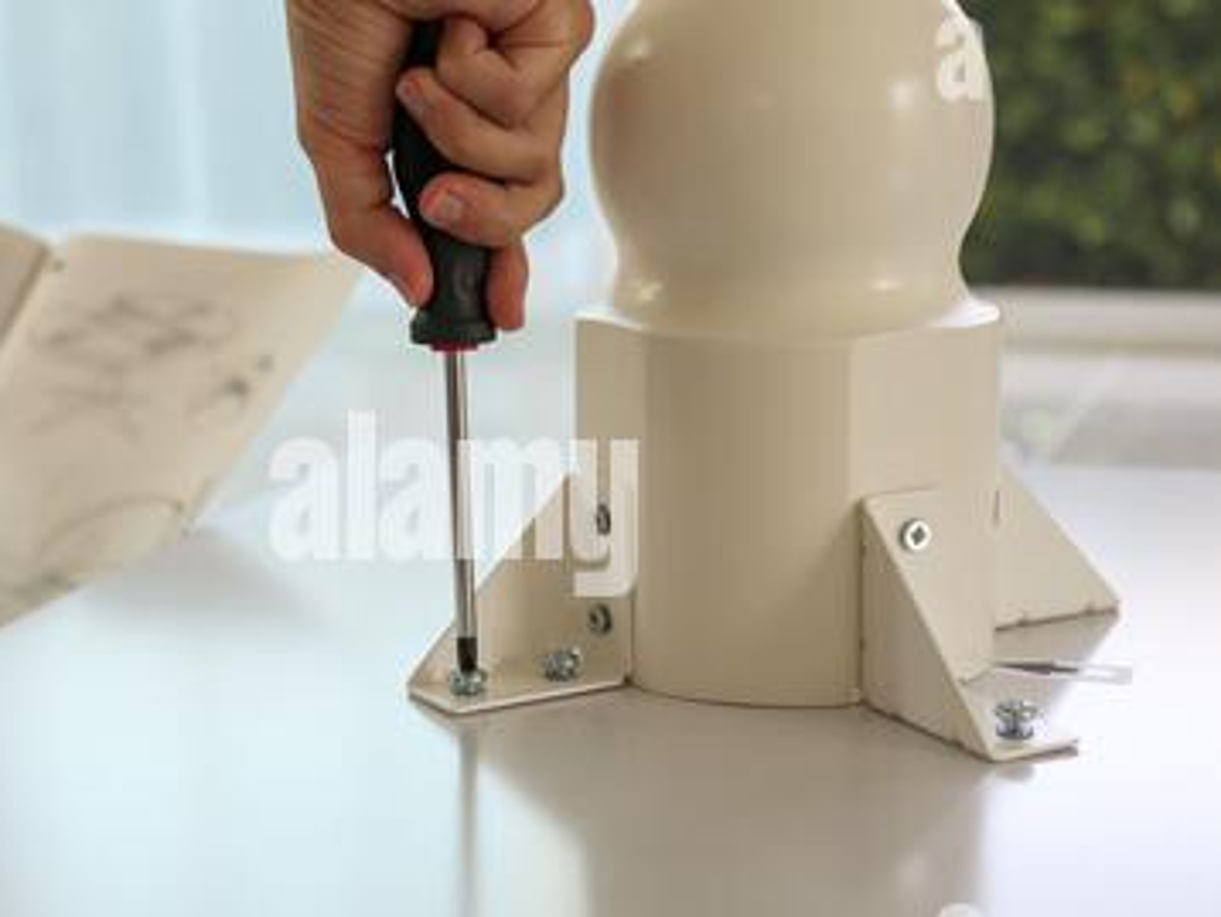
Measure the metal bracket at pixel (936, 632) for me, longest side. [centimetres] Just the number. 7.5
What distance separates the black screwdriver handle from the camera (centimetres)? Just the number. 82.4
